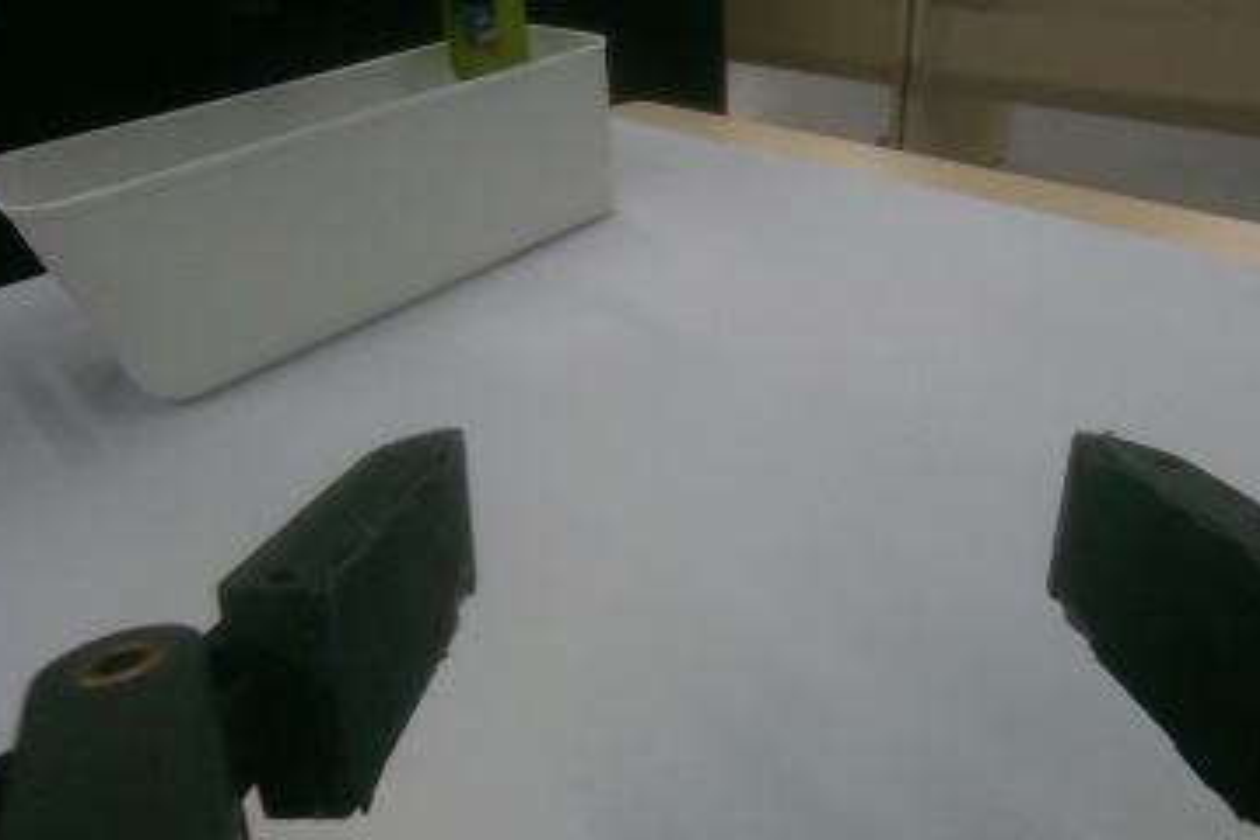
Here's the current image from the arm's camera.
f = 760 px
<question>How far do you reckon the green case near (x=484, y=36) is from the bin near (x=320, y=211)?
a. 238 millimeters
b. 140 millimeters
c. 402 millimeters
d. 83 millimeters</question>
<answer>b</answer>
